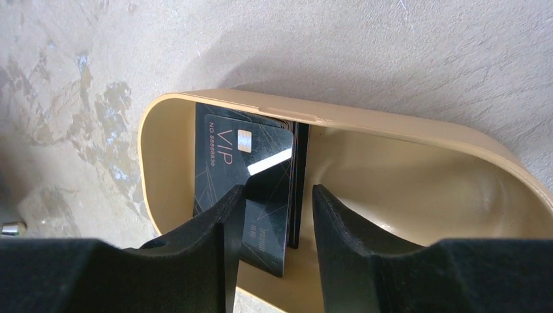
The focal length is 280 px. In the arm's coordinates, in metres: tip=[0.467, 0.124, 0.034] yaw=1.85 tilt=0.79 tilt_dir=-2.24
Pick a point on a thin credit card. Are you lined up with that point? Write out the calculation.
Thin credit card: at (248, 147)
Going straight down, the gripper lands at: (278, 190)
Error right in the image ~ -0.013 m
Error up in the image ~ 0.024 m
Image right, in the arm's axes = (cos(yaw), sin(yaw)) = (cos(1.85), sin(1.85)) = (-0.276, 0.961)
Image up, in the arm's axes = (-sin(yaw), cos(yaw)) = (-0.961, -0.276)
Move = error right * image right + error up * image up = -0.013 * (-0.276, 0.961) + 0.024 * (-0.961, -0.276) = (-0.019, -0.019) m
New position = tip + move = (0.467, 0.124) + (-0.019, -0.019) = (0.448, 0.105) m
Distance to move = sqrt((-0.019)**2 + (-0.019)**2) = 0.027 m
Lined up (within 0.02 m)? 0.027 >= 0.02, so no
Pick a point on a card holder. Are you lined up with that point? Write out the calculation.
Card holder: at (431, 179)
Going straight down, the gripper lands at: (278, 190)
Error right in the image ~ 0.069 m
Error up in the image ~ 0.013 m
Image right, in the arm's axes = (cos(yaw), sin(yaw)) = (cos(1.85), sin(1.85)) = (-0.276, 0.961)
Image up, in the arm's axes = (-sin(yaw), cos(yaw)) = (-0.961, -0.276)
Move = error right * image right + error up * image up = 0.069 * (-0.276, 0.961) + 0.013 * (-0.961, -0.276) = (-0.032, 0.063) m
New position = tip + move = (0.467, 0.124) + (-0.032, 0.063) = (0.435, 0.187) m
Distance to move = sqrt((-0.032)**2 + 0.063**2) = 0.071 m
Lined up (within 0.02 m)? 0.071 >= 0.02, so no
